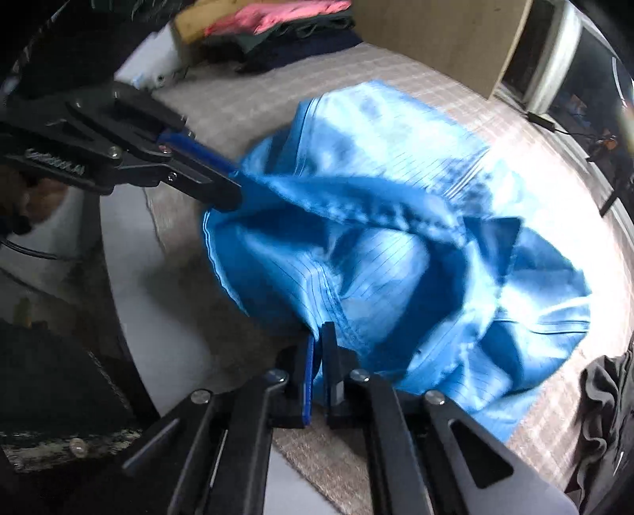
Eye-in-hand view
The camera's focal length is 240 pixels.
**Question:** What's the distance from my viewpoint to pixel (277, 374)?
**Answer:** 77 mm

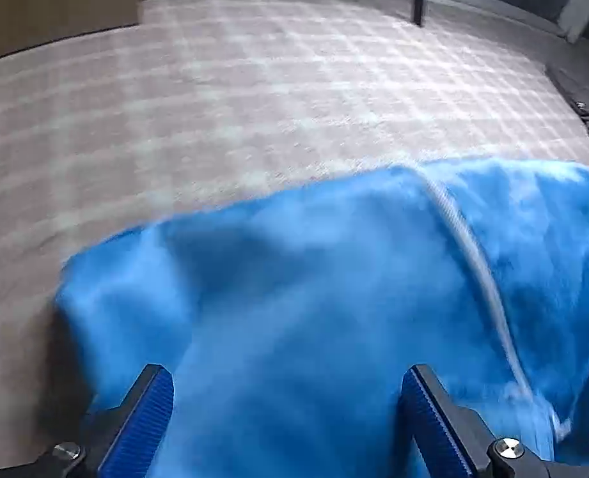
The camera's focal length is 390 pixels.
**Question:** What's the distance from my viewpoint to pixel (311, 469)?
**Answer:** 98 mm

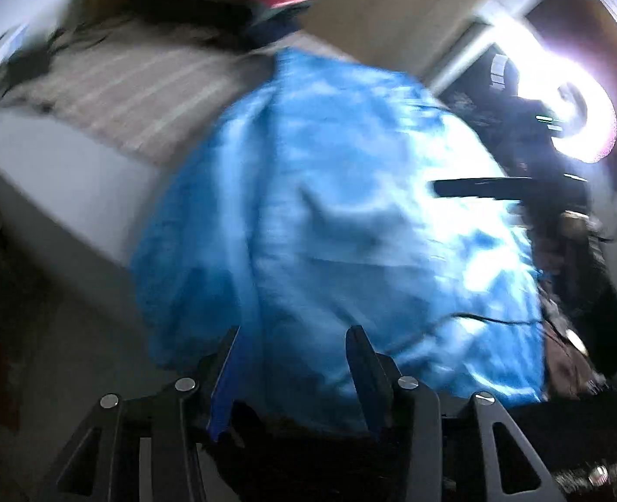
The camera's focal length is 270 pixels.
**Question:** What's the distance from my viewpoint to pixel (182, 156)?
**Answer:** 211 mm

